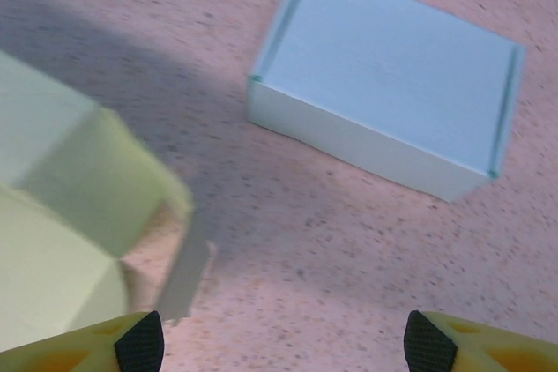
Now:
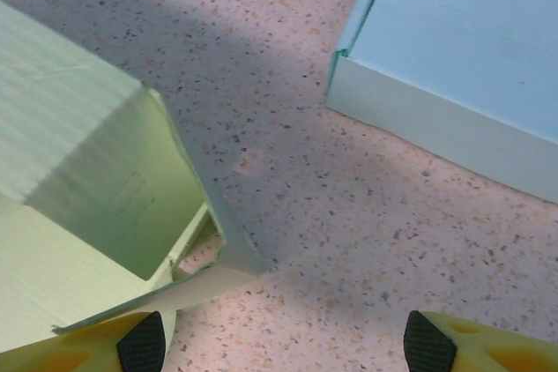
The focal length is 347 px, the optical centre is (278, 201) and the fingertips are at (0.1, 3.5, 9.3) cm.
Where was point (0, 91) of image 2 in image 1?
out of view
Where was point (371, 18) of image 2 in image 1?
[280, 51]
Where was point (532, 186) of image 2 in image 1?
[409, 180]
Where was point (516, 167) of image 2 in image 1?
[392, 165]
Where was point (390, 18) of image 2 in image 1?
[293, 52]
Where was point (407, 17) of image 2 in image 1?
[306, 51]
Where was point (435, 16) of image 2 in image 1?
[328, 51]
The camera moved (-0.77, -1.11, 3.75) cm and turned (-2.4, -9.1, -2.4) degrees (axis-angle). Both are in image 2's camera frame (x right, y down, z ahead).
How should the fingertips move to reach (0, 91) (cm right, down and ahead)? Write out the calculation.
In image 1: out of view, so can't triangulate
Depth ≈ 7.6 cm
Right of the camera = (x − centre x) × depth / focal length = (0 − 278) × 7.6 / 347 = -6.1 cm
Down from the camera = (y − centre y) × depth / focal length = (91 − 201) × 7.6 / 347 = -2.4 cm
From the fingertips = (right, down, depth) − fingertips = (-6.1, -2.4, 7.6) − (0.1, 3.5, 9.3) = (-6.2, -5.9, -1.7) cm
Between the fingers? no
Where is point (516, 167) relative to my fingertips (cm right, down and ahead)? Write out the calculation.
In image 1: (392, 165)
Lens distortion: small
Without the rotation = (392, 165) rotated by (2.4, 9.1, 2.4) degrees = (460, 154)
Parallax in x = 460 − 516 = -56 px
Pixels from centre = 460 − 278 = 182 px
Depth = (focal length × move right − pixels from centre × move ahead) / parallax = (347 × (-0.77) − 182 × 3.75) / (-56) = (-267.19 − 682.5) / (-56) = -949.69 / (-56) = 17.0 cm
Right of the camera = (x − centre x) × depth / focal length = (516 − 278) × 17.0 / 347 = 11.7 cm
Down from the camera = (y − centre y) × depth / focal length = (167 − 201) × 17.0 / 347 = -1.7 cm
From the fingertips = (right, down, depth) − fingertips = (11.7, -1.7, 17.0) − (0.1, 3.5, 9.3) = (11.6, -5.2, 7.7) cm
Between the fingers? no
